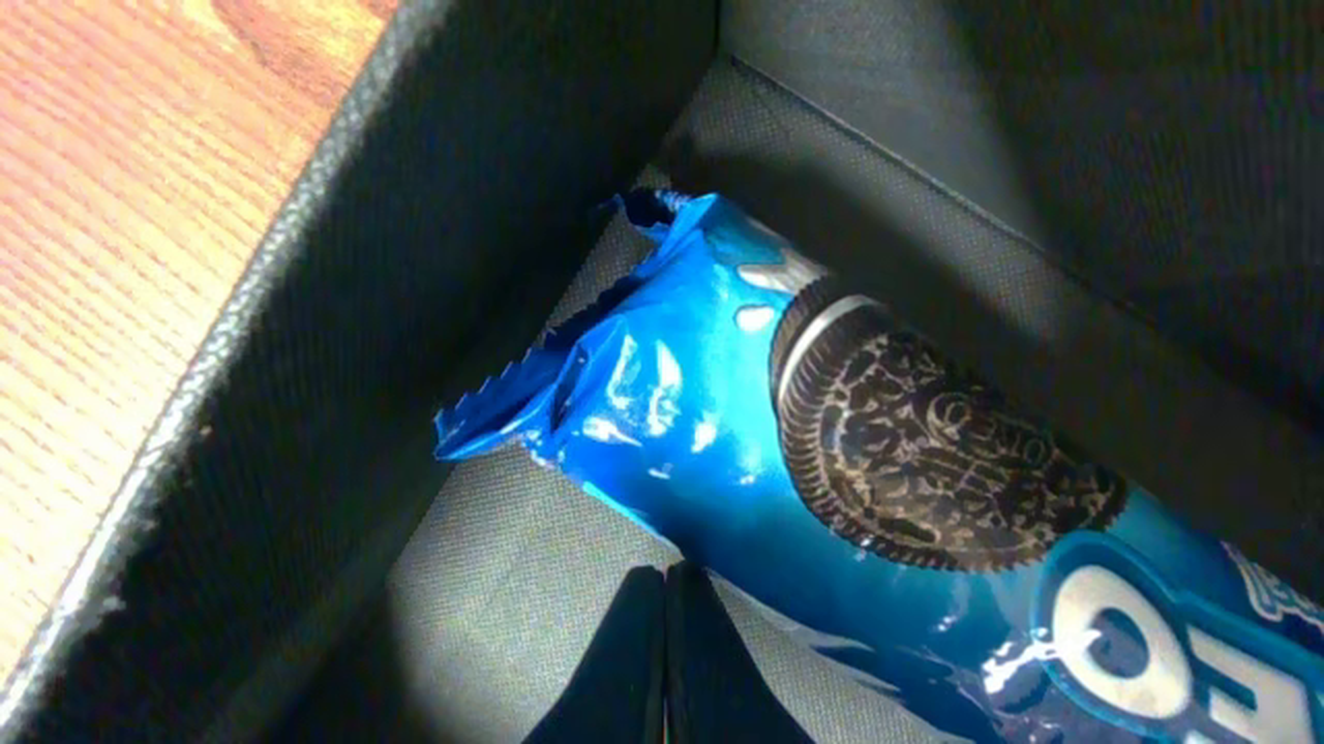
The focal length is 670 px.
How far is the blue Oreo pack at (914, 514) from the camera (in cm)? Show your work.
Actual size ≈ 3.9 cm
Endpoints: (836, 659), (985, 385)
Size in pixels = √((985 − 836)² + (659 − 385)²) = 312 px
Depth = focal length × actual size / size in pixels = 670 × 3.9 / 312 = 8.4 cm
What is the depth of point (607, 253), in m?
0.12
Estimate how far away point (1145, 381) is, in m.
0.11
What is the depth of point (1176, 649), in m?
0.07
